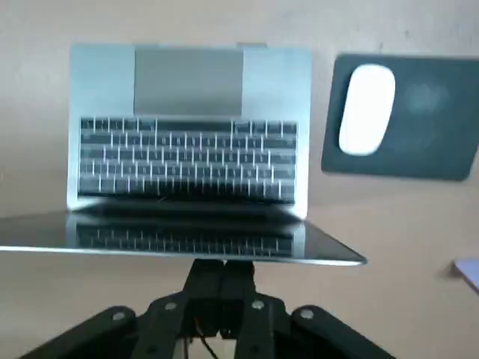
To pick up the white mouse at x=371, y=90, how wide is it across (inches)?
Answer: 2.4 in
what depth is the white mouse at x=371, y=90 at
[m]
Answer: 0.363 m
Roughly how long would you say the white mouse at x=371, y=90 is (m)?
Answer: 0.122 m
